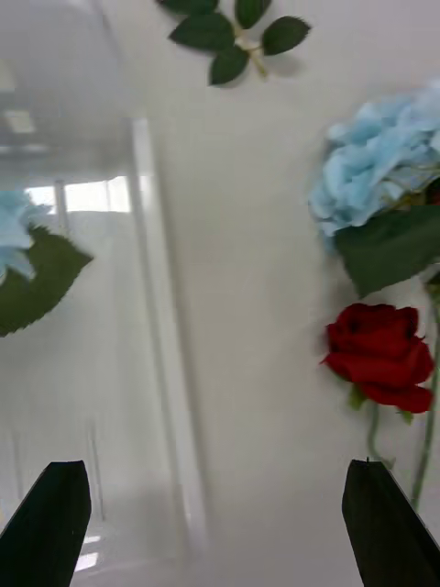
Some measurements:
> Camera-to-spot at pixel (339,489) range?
30.6 cm
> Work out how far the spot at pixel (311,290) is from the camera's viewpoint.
32.0 cm
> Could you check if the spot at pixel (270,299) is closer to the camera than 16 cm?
no
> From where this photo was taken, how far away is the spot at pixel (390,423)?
32.3 cm
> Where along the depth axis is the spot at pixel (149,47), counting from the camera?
31.2 cm
